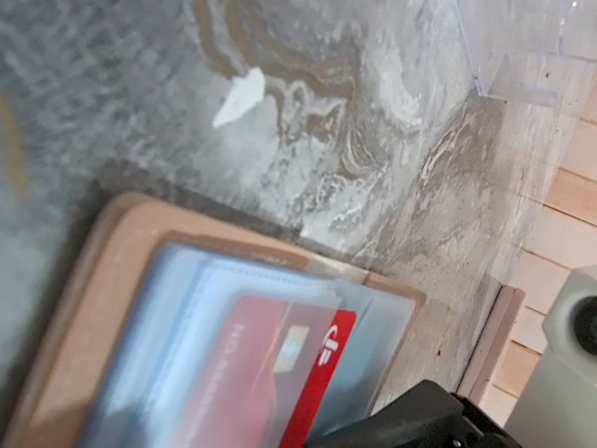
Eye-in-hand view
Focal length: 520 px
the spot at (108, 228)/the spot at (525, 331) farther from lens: The spot at (525, 331)
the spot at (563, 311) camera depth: 173 mm
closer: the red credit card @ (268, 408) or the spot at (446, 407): The red credit card @ (268, 408)
